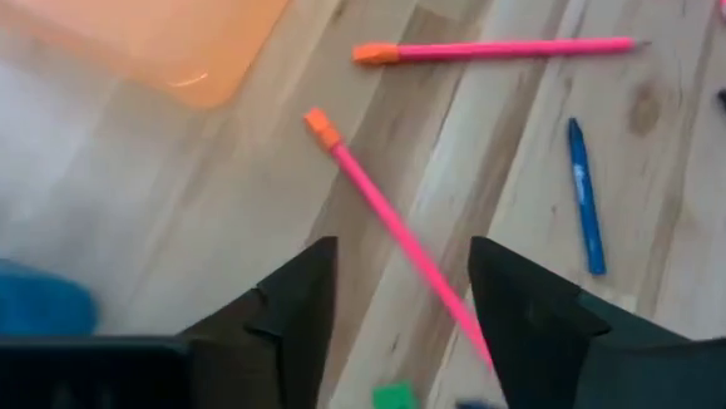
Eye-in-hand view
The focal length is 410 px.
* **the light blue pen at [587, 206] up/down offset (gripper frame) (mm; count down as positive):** 29
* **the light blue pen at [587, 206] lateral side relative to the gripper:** right
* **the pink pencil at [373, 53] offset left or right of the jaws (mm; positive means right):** -11
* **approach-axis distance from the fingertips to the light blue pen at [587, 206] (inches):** 4
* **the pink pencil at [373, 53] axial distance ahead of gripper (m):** 0.15
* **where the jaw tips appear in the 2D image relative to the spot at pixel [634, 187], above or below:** below
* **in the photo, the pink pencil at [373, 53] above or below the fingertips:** above
